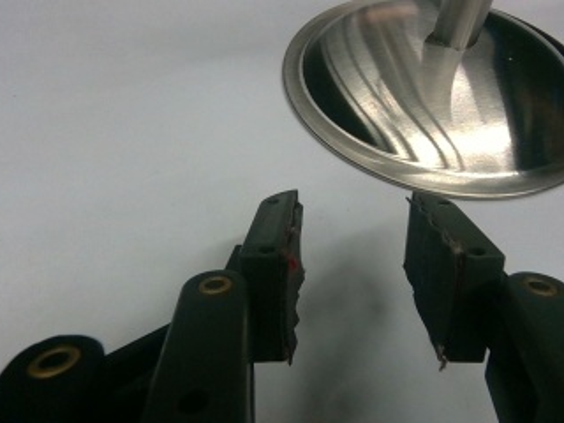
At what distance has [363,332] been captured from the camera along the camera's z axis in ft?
0.354

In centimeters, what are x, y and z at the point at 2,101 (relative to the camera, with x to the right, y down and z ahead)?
(-11.6, -4.6, 17.0)

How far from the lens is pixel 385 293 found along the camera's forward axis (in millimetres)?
114

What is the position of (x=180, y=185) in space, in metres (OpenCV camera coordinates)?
(-0.036, -0.009, 0.141)

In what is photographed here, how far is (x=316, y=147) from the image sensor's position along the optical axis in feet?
0.492

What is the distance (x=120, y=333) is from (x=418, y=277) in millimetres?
83

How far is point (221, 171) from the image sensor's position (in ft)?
0.473

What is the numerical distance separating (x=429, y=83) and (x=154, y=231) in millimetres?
126

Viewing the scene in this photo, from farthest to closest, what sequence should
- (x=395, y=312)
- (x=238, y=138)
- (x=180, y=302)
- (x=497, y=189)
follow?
1. (x=238, y=138)
2. (x=497, y=189)
3. (x=395, y=312)
4. (x=180, y=302)

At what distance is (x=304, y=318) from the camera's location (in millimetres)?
111

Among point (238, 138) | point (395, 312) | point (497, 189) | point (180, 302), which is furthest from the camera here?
point (238, 138)

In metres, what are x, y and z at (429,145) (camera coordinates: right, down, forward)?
(0.057, -0.025, 0.143)

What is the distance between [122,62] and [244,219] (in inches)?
4.26

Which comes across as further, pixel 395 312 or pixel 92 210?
pixel 92 210

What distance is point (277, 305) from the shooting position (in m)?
0.072

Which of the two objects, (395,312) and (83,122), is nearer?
(395,312)

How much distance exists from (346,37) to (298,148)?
0.071 meters

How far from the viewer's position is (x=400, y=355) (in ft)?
0.340

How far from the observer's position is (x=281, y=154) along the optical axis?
0.148m

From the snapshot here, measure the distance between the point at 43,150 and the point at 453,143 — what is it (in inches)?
6.17

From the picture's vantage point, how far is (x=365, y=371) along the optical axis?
102 millimetres

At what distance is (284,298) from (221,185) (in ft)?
0.250

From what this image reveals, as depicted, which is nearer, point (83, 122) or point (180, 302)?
point (180, 302)
